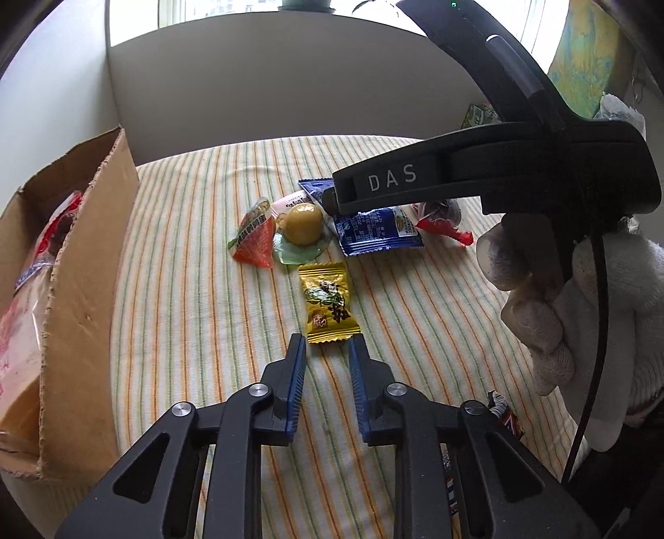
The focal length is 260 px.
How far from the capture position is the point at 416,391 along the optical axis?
7.3 centimetres

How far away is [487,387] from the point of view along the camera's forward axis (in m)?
0.118

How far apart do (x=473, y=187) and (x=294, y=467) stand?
0.412 feet

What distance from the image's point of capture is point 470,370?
12.4cm

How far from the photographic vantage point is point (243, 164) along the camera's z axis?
209 mm

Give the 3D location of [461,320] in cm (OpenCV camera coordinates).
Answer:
(8.4, 2.9, 14.3)

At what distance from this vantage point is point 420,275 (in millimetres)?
161

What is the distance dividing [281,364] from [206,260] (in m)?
0.091

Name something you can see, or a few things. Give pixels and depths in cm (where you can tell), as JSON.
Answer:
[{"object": "yellow ball-shaped sweet", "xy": [305, 224], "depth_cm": 15.5}, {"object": "yellow candy packet", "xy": [328, 305], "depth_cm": 13.2}, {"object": "orange-red triangular pack", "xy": [255, 241], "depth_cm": 14.3}, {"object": "open cardboard box", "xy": [83, 315]}]

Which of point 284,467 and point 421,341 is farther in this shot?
point 421,341

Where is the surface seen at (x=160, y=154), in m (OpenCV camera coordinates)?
(-0.451, -0.323, 0.525)

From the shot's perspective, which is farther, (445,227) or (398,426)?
(445,227)

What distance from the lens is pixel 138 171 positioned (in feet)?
0.632

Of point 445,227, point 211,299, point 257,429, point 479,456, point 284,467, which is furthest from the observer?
point 445,227

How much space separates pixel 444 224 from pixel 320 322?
11.2 cm

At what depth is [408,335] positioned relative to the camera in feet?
0.443

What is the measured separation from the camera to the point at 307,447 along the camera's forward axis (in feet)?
0.310

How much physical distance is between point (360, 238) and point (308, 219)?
0.034m
